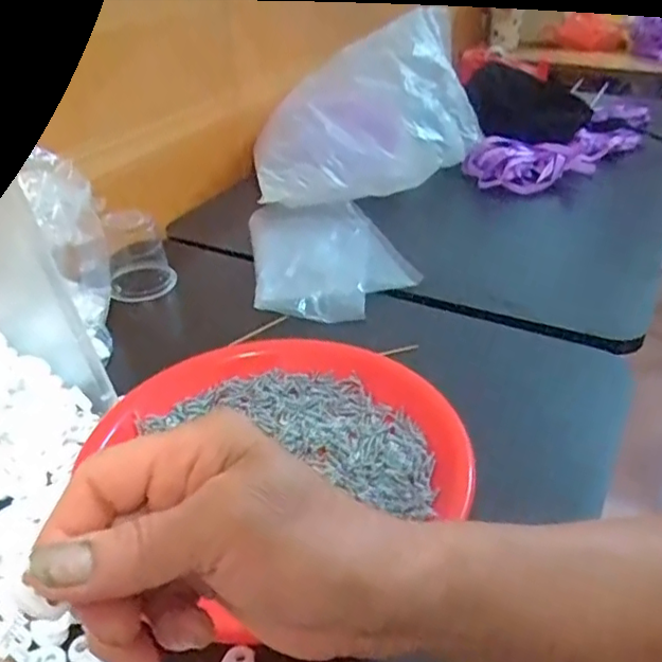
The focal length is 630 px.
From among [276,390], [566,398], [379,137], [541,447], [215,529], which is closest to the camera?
[215,529]

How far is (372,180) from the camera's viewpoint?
2.299 ft

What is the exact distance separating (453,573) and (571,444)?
46.5 centimetres

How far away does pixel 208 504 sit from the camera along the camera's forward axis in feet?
0.670

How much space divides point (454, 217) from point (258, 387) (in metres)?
0.505

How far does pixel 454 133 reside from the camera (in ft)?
2.430

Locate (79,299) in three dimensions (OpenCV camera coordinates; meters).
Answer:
(-0.191, -0.024, 0.491)

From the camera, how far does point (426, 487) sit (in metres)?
0.370

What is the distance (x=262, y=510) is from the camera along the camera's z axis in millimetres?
205

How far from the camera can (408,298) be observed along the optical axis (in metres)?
0.561

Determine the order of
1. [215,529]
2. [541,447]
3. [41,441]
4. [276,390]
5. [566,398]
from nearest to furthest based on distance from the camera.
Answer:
[215,529] → [41,441] → [276,390] → [566,398] → [541,447]

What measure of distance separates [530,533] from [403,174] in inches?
20.38

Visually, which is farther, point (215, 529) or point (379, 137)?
point (379, 137)

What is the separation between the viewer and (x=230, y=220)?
79.9cm

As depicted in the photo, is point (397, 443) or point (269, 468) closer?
point (269, 468)

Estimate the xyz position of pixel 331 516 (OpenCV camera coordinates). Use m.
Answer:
(0.000, 0.063, 0.213)

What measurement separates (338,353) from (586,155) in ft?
1.850

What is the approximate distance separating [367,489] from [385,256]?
29.2cm

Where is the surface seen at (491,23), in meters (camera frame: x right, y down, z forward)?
(0.356, -0.676, 1.406)

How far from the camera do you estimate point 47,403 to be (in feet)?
1.347

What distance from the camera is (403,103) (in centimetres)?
71.5

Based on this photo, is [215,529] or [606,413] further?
[606,413]

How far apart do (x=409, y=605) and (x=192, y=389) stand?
26.8 centimetres
